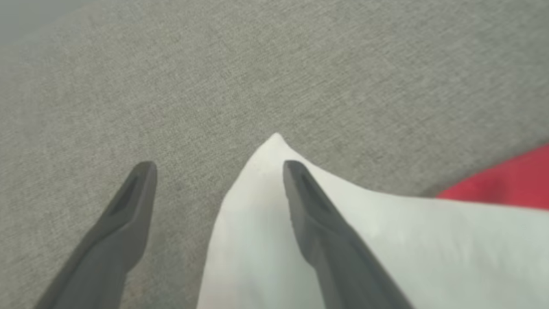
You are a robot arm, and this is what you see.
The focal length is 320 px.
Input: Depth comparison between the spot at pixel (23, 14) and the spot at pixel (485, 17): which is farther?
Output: The spot at pixel (23, 14)
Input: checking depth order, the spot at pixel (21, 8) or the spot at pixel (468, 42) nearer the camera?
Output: The spot at pixel (468, 42)
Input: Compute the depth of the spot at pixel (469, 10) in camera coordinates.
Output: 17.3cm
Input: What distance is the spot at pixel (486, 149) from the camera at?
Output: 14.0cm
